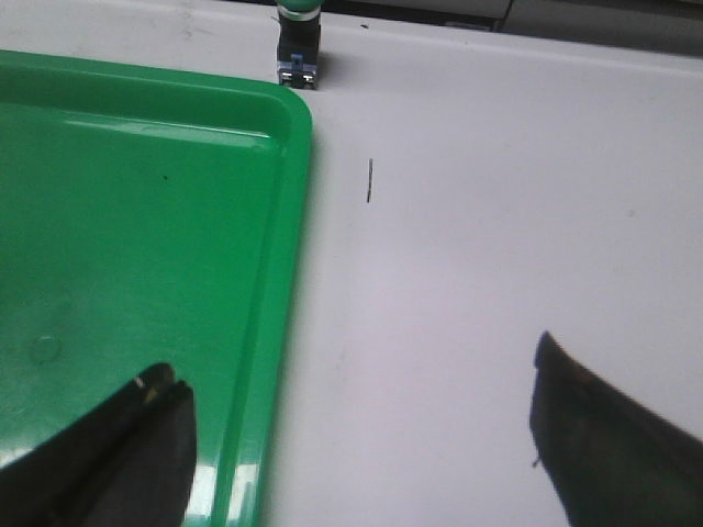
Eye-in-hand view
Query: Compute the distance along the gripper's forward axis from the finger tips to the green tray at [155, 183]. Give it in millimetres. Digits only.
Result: 255
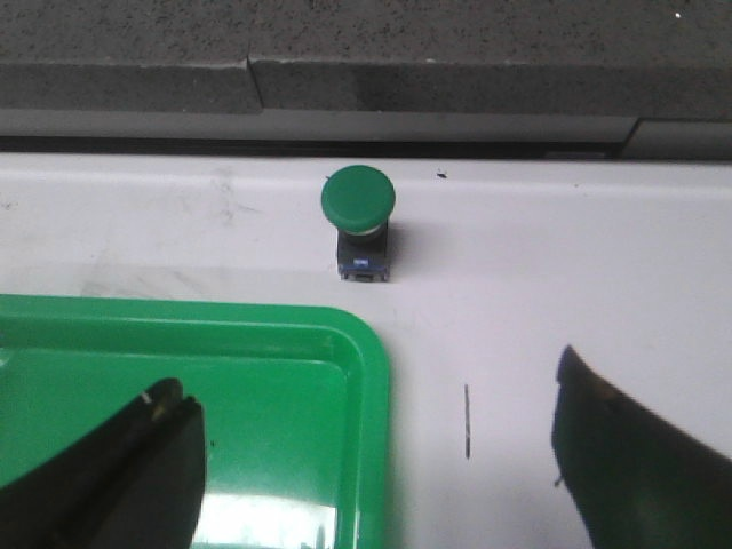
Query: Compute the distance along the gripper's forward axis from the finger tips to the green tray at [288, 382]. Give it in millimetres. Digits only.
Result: 180
